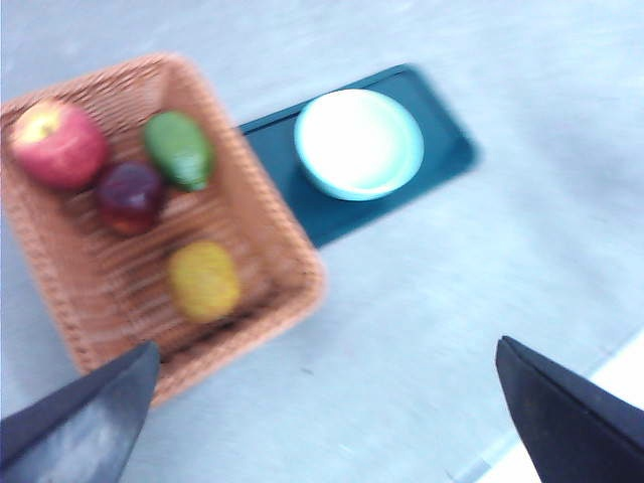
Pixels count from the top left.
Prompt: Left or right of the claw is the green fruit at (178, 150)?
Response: left

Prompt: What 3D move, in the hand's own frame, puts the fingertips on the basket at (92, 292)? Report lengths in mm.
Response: 201 mm to the left / 104 mm down / 242 mm forward

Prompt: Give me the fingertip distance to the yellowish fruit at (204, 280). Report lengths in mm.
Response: around 271 mm

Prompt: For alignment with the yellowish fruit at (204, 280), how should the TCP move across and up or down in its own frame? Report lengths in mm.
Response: 103 mm to the left / 89 mm down

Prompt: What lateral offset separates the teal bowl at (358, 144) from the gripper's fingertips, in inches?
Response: 1.2 in to the right

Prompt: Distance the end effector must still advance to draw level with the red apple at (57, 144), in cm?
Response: around 27.3 cm

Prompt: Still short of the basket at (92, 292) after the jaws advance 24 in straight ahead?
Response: no

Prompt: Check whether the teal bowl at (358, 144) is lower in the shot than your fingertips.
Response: no

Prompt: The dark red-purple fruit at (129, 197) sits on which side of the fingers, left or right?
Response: left

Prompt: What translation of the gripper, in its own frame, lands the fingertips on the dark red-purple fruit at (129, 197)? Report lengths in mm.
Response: 167 mm to the left / 27 mm down / 263 mm forward

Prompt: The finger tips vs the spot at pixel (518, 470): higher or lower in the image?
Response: higher

